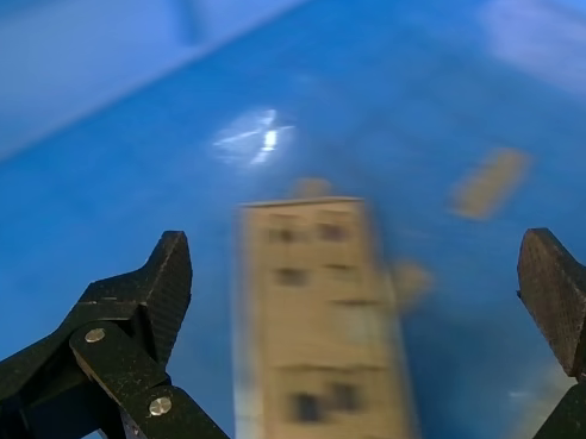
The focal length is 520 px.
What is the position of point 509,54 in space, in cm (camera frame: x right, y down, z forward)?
(12.1, -9.3, 28.2)

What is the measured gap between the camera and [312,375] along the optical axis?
17.5 cm

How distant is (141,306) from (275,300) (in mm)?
79

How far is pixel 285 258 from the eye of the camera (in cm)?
20.5

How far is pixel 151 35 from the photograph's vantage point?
26.3 cm

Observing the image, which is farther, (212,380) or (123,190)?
(123,190)

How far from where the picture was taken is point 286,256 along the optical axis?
0.675ft

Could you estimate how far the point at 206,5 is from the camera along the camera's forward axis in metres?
0.272

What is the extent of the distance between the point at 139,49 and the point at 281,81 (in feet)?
0.242

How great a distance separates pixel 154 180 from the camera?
24.3cm

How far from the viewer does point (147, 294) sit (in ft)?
0.408

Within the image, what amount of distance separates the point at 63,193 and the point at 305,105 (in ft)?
0.407

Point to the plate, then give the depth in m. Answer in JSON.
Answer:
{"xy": [324, 323], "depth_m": 0.187}

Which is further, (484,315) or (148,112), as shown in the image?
(148,112)

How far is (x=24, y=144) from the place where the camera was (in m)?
0.255

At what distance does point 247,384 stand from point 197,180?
0.331 ft

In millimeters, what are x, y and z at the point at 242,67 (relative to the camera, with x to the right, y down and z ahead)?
(-27, -84, 285)

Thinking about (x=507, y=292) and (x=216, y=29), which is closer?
(x=507, y=292)
